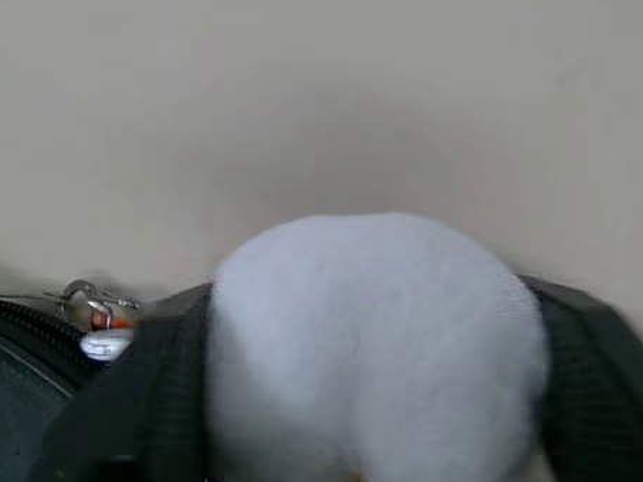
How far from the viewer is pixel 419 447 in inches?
2.91

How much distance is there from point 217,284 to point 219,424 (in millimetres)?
21

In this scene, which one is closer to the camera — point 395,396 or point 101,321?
point 395,396

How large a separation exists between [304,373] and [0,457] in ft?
0.18

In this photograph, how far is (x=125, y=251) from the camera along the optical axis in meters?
0.12

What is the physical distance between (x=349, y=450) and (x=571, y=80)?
0.08 meters

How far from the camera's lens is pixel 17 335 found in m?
0.09

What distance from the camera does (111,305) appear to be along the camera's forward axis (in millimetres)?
113

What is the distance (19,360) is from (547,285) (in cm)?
8.6

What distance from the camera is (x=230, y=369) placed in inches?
3.10

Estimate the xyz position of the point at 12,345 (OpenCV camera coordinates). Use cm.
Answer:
(-5.2, 1.8, 9.2)

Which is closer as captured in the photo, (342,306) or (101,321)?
(342,306)

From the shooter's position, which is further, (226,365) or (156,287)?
(156,287)

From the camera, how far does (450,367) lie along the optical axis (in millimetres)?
73

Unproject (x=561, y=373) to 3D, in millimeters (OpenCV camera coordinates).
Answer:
(32, 18, 75)

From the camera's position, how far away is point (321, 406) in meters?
0.08

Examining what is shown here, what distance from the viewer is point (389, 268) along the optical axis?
7.8cm

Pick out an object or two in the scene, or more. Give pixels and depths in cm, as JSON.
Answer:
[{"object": "metal zip slider", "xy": [95, 308], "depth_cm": 10.9}]
